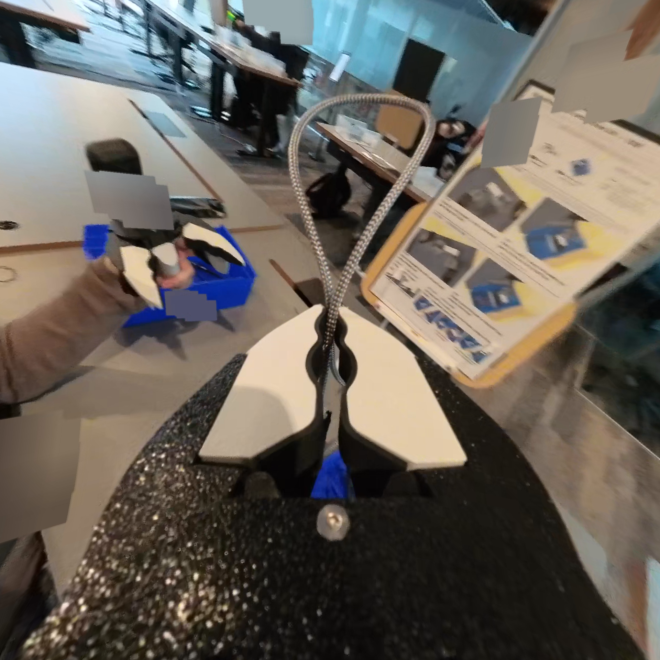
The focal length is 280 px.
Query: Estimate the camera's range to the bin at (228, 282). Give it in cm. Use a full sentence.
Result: The camera sees the bin at (228, 282) at a depth of 60.1 cm.
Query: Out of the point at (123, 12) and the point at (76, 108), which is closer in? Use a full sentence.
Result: For the point at (123, 12) versus the point at (76, 108), closer to the camera is the point at (76, 108).
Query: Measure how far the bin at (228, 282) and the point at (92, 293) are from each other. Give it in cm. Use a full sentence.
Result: Taking depth into account, the bin at (228, 282) and the point at (92, 293) are 25.1 cm apart.
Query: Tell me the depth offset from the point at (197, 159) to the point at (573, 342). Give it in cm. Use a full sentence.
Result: Compared with the point at (197, 159), the point at (573, 342) is farther from the lens by 168.6 cm.
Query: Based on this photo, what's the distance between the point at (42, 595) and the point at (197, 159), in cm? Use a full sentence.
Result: The distance of the point at (42, 595) from the point at (197, 159) is about 129.5 cm.
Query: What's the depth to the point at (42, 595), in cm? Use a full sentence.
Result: The distance between the lens and the point at (42, 595) is 32.3 cm.
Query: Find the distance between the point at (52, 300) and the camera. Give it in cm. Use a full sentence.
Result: The point at (52, 300) appears at a camera distance of 38.8 cm.
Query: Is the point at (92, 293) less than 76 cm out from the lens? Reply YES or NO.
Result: YES
